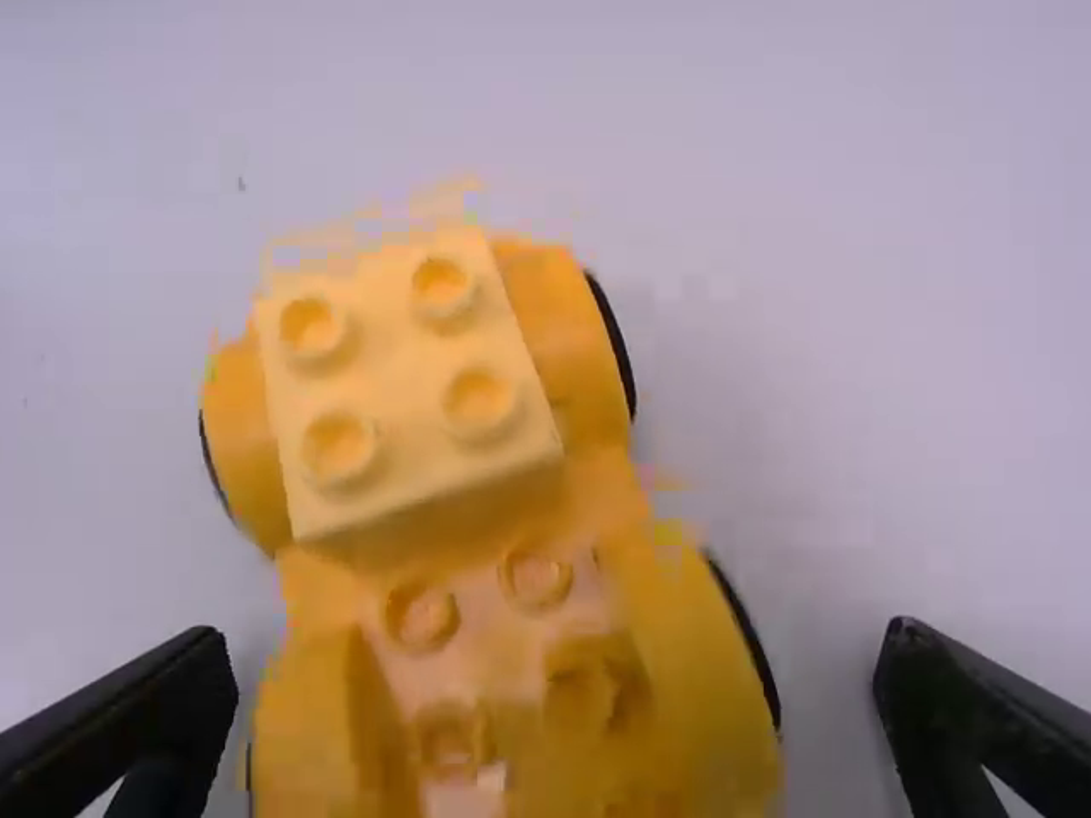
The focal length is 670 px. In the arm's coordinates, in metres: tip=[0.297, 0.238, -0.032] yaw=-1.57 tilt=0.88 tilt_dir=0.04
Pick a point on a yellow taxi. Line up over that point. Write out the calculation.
Yellow taxi: at (682, 699)
Going straight down, the gripper lands at: (552, 661)
Offset right in the image ≈ 0.015 m
Offset up in the image ≈ -0.006 m
Image right, in the arm's axes = (cos(yaw), sin(yaw)) = (cos(-1.57), sin(-1.57)) = (0.001, -1.000)
Image up, in the arm's axes = (-sin(yaw), cos(yaw)) = (1.000, 0.001)
Move = offset right · image right + offset up · image up = 0.015 · (0.001, -1.000) + (-0.006) · (1.000, 0.001) = (-0.006, -0.015) m
Target = tip + move = (0.297, 0.238) + (-0.006, -0.015) = (0.291, 0.223) m
Distance to move = √((-0.006)² + (-0.015)²) = 0.016 m
Lined up before moving (within 0.02 m)? 0.016 < 0.02, so yes
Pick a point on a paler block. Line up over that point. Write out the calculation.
Paler block: at (409, 384)
Going straight down, the gripper lands at: (552, 661)
Offset right in the image ≈ -0.015 m
Offset up in the image ≈ 0.030 m
Image right, in the arm's axes = (cos(yaw), sin(yaw)) = (cos(-1.57), sin(-1.57)) = (0.001, -1.000)
Image up, in the arm's axes = (-sin(yaw), cos(yaw)) = (1.000, 0.001)
Move = offset right · image right + offset up · image up = -0.015 · (0.001, -1.000) + 0.030 · (1.000, 0.001) = (0.030, 0.015) m
Target = tip + move = (0.297, 0.238) + (0.030, 0.015) = (0.327, 0.253) m
Distance to move = √(0.030² + 0.015²) = 0.034 m
Lined up before moving (within 0.02 m)? 0.034 ≥ 0.02, so no
